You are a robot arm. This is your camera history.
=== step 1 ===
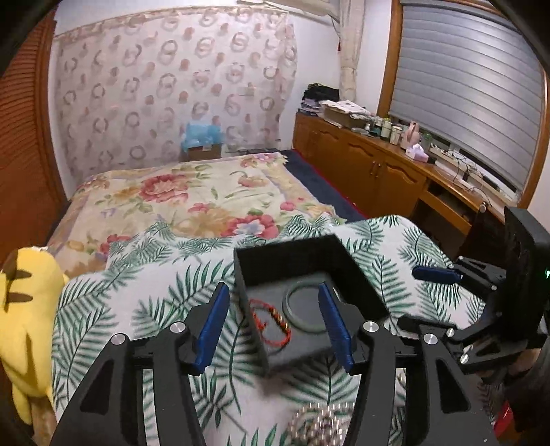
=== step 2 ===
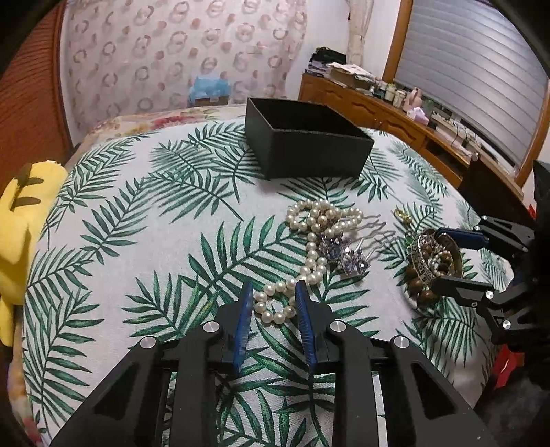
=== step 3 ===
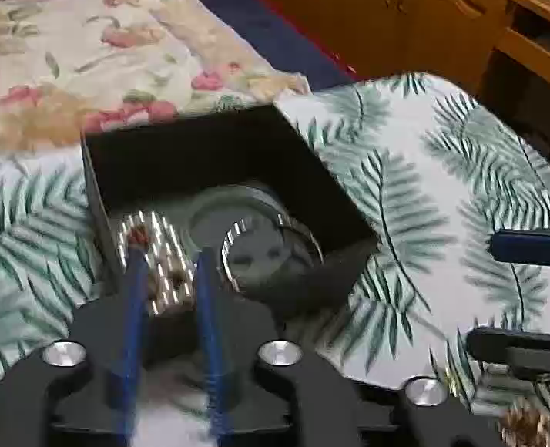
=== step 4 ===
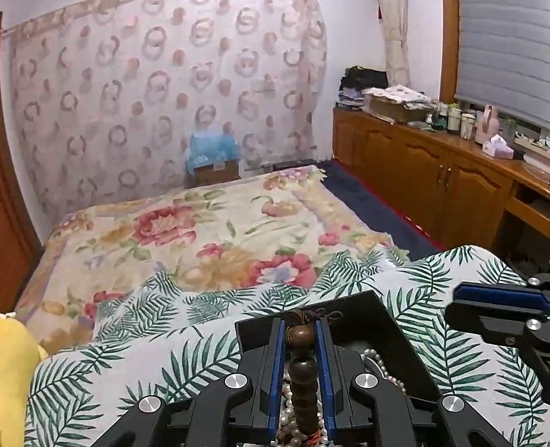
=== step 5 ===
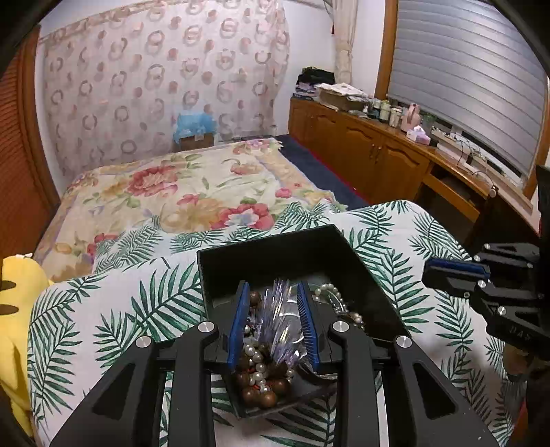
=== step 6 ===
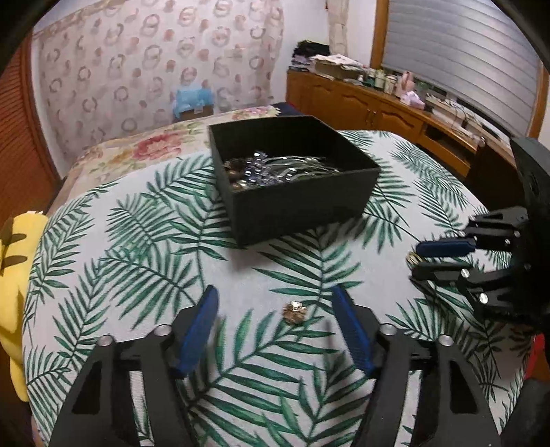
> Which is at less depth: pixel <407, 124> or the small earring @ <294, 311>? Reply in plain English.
The small earring @ <294, 311> is the nearer one.
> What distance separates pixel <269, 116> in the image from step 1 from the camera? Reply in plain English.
Looks like 1867 millimetres.
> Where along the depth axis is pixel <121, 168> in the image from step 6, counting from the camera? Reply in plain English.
It's roughly 775 millimetres from the lens.
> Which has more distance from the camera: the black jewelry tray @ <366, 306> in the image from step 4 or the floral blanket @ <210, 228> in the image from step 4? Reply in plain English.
Farther: the floral blanket
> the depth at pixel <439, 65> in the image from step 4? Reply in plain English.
It's roughly 1471 millimetres from the lens.
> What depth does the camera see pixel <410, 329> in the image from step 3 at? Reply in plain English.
275 millimetres or so.
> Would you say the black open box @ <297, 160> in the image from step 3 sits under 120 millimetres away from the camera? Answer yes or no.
No
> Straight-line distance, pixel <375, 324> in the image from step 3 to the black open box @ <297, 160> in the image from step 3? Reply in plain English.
That's roughly 111 millimetres.
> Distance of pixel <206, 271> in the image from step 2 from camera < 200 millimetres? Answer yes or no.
Yes
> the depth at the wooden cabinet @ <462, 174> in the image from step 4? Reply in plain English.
The camera is 1158 millimetres from the wooden cabinet @ <462, 174> in the image from step 4.
